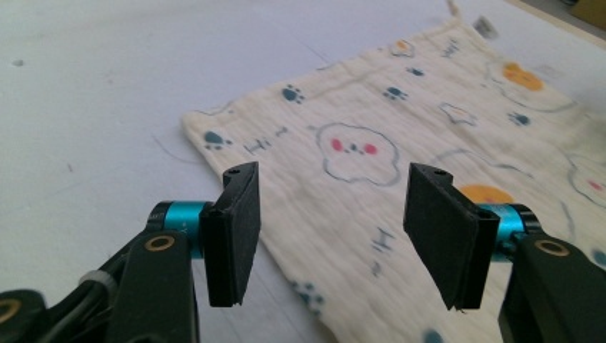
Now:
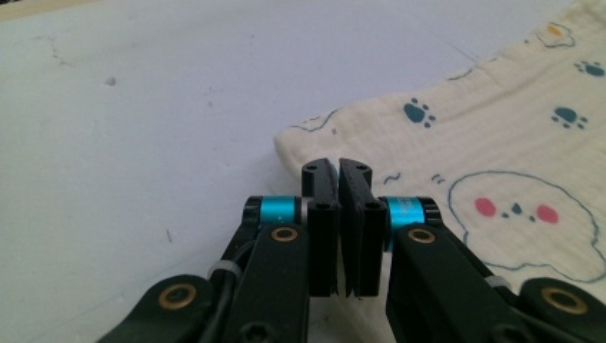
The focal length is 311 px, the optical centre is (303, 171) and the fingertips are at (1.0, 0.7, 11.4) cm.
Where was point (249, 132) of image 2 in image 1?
[144, 102]
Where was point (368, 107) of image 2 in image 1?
[256, 95]
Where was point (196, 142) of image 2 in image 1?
[97, 107]
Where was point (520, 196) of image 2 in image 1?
[356, 139]
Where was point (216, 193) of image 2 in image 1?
[113, 141]
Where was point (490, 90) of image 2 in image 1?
[344, 78]
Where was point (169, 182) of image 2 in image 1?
[72, 134]
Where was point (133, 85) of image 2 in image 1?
[40, 66]
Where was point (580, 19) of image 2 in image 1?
[422, 42]
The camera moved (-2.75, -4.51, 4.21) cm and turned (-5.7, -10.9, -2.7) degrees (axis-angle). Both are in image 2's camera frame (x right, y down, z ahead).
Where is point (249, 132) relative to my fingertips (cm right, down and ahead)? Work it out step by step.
In image 1: (144, 102)
Lens distortion: small
With the camera's turn undone = (144, 102) rotated by (5.7, 10.9, 2.7) degrees = (213, 69)
Shift in y = 69 - 132 = -63 px
Pixels from centre = 69 - 171 = -102 px
Depth = (focal length * move down - pixels from centre * move ahead) / shift = (311 * (-4.51) - (-102) * 4.21) / (-63) = (-1402.61 - (-429.42)) / (-63) = -973.19 / (-63) = 15.4 cm
Right of the camera = (x - centre x) * depth / focal length = (249 - 303) * 15.4 / 311 = -2.7 cm
Down from the camera = (y - centre y) * depth / focal length = (132 - 171) * 15.4 / 311 = -1.9 cm
From the fingertips = (right, down, depth) - fingertips = (-2.7, -1.9, 15.4) - (1.0, 0.7, 11.4) = (-3.7, -2.6, 4.0) cm
Between the fingers? no
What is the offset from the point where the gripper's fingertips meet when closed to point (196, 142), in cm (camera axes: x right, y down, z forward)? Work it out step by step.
In image 1: (97, 107)
Lens distortion: small
With the camera's turn undone = (97, 107) rotated by (5.7, 10.9, 2.7) degrees = (173, 74)
Shift in y = 74 - 142 = -68 px
Pixels from centre = 74 - 171 = -97 px
Depth = (focal length * move down - pixels from centre * move ahead) / shift = (311 * (-4.51) - (-97) * 4.21) / (-68) = (-1402.61 - (-408.37)) / (-68) = -994.24 / (-68) = 14.6 cm
Right of the camera = (x - centre x) * depth / focal length = (196 - 303) * 14.6 / 311 = -5.0 cm
Down from the camera = (y - centre y) * depth / focal length = (142 - 171) * 14.6 / 311 = -1.4 cm
From the fingertips = (right, down, depth) - fingertips = (-5.0, -1.4, 14.6) - (1.0, 0.7, 11.4) = (-6.0, -2.1, 3.2) cm
Between the fingers? no
